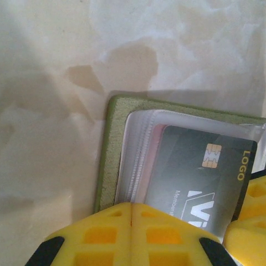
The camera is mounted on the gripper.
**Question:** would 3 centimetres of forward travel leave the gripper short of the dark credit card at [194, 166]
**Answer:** no

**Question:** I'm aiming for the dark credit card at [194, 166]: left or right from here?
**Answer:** The answer is right.

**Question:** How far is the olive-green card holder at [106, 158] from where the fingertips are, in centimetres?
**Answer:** 2.8 centimetres in a straight line.

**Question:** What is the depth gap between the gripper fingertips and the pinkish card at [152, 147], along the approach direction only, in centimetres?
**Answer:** 0.9 centimetres or so.

